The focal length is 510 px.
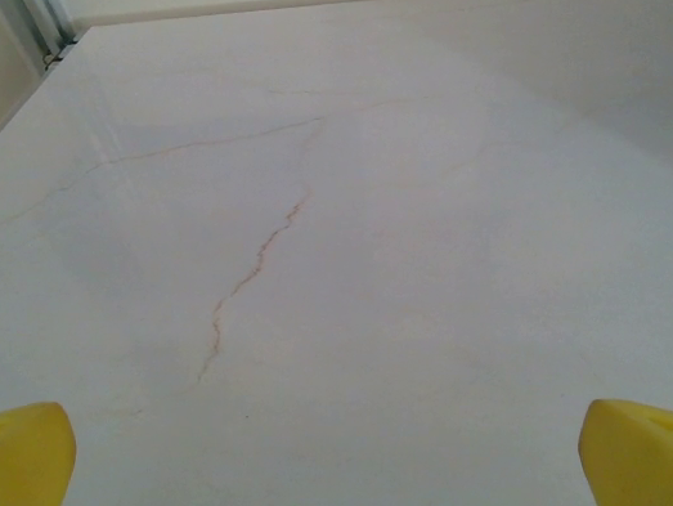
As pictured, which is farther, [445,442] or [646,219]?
[646,219]

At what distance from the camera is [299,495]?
152 millimetres

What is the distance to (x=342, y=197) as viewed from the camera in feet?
0.77

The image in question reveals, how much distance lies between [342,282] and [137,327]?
84 millimetres

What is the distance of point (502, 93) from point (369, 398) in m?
0.19

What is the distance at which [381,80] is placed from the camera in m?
0.30

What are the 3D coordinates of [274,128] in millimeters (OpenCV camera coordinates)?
(-35, -70, 281)

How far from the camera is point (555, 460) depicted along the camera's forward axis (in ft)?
0.50

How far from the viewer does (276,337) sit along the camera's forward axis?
189mm

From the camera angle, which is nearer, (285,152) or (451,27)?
(285,152)

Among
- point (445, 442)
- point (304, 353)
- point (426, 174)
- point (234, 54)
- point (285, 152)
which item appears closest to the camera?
point (445, 442)

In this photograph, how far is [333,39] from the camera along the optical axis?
34.7cm

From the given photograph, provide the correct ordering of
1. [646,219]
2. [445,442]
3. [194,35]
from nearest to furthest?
[445,442]
[646,219]
[194,35]

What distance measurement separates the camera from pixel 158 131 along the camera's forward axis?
0.29 m

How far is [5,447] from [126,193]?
19.9 cm

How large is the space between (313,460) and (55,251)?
0.16 m

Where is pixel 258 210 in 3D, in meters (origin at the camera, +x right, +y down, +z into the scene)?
(-0.037, -0.020, 0.236)

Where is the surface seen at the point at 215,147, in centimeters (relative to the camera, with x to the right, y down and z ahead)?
(-6.7, -5.8, 27.5)

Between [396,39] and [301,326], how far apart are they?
0.756ft

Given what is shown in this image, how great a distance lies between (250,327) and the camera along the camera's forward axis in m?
0.19

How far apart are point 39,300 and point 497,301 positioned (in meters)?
0.19

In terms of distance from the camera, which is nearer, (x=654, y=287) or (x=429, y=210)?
(x=654, y=287)

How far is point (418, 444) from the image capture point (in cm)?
15.8
